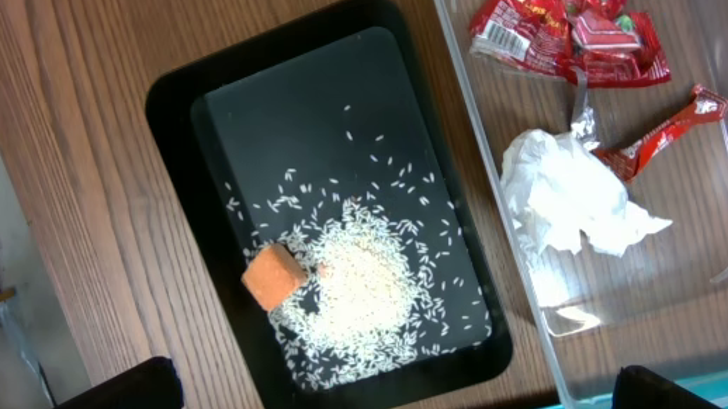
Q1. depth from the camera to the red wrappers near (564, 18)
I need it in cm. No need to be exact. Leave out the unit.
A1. 29

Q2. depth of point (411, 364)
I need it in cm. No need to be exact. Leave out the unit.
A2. 35

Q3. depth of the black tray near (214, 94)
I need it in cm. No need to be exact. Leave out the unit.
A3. 35

